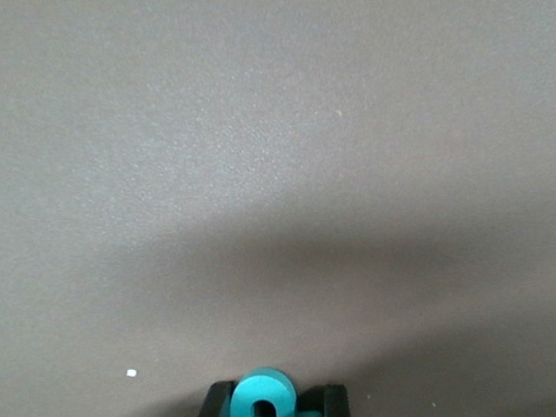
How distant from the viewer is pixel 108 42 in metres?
0.154

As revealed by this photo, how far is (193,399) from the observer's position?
0.155 metres

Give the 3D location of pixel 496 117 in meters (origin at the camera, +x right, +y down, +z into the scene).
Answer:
(0.074, -0.031, 0.153)

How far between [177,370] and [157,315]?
0.020 metres

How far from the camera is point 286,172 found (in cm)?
15.4

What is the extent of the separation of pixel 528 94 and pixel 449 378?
0.102 metres

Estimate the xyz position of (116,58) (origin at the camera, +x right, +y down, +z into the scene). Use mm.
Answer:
(-52, -48, 154)

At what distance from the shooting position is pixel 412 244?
0.154 metres

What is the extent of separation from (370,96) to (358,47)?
1.6 cm

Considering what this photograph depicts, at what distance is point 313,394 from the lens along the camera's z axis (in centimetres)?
15.5

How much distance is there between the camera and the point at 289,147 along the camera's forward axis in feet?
0.504

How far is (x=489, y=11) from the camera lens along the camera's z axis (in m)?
0.152

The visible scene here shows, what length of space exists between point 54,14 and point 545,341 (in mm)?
199

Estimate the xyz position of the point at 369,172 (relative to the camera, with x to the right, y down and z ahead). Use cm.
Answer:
(3.1, -1.2, 15.4)

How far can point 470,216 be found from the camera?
0.503ft

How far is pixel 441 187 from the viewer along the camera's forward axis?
0.503 ft

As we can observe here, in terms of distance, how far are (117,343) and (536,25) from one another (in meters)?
0.178

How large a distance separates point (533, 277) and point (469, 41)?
8.4 cm
